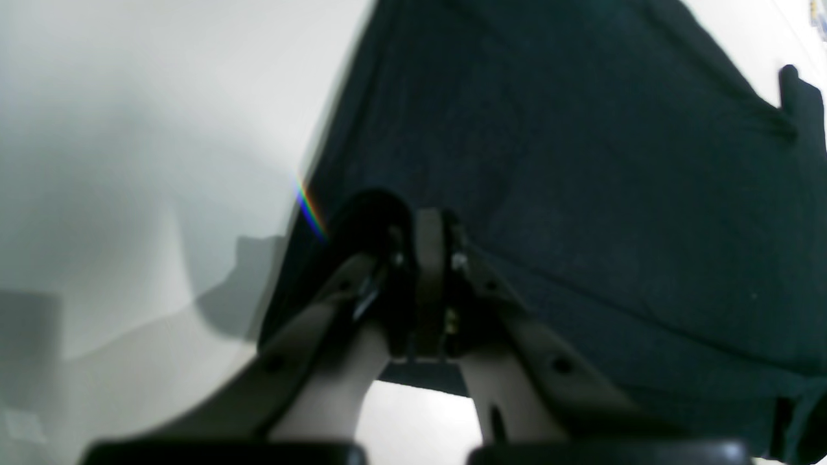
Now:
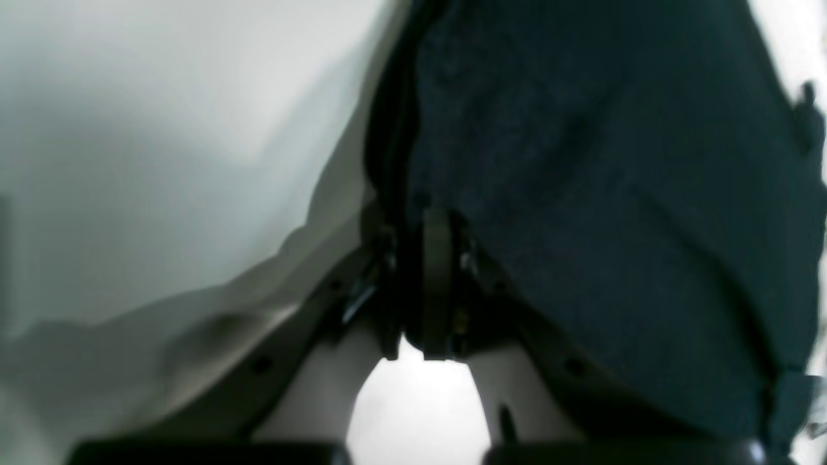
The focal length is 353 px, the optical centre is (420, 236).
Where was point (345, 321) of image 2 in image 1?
on the gripper
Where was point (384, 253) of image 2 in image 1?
on the gripper
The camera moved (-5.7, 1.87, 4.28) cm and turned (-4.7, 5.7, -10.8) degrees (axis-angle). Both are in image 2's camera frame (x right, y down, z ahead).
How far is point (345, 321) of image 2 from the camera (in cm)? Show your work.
Same point in image 1: it moves with the camera, so can't triangulate
Depth by eye ≈ 7.6 cm
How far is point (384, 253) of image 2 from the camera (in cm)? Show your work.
Same point in image 1: it moves with the camera, so can't triangulate
Depth by eye ≈ 9.6 cm
